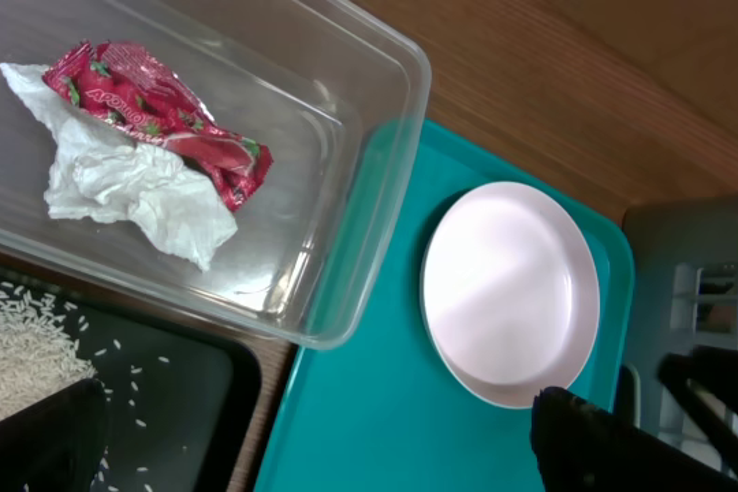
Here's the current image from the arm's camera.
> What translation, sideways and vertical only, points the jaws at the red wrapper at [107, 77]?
Getting the TCP in line with the red wrapper takes 12.2 centimetres to the left and 4.9 centimetres up.
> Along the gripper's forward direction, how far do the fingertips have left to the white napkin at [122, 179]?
The approach depth from the fingertips to the white napkin is about 17.7 centimetres.
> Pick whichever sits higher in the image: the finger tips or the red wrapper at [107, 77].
In the image, the red wrapper at [107, 77] appears higher than the finger tips.
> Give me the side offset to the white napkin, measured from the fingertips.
Measured sideways from the fingers, the position of the white napkin is 11.6 centimetres to the left.
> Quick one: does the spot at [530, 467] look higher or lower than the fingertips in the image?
The spot at [530, 467] is lower in the image.
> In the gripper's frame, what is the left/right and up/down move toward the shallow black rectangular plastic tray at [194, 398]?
The in-plane displacement from the gripper axis to the shallow black rectangular plastic tray at [194, 398] amounts to 8.3 centimetres to the left and 14.5 centimetres down.
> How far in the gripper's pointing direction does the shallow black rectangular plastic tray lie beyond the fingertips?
Only counting the approach direction, the shallow black rectangular plastic tray is forward of the fingertip plane by 14.7 centimetres.
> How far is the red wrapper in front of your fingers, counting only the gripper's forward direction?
In the gripper's forward direction, the gap from the tips to the red wrapper measures 19.7 centimetres.
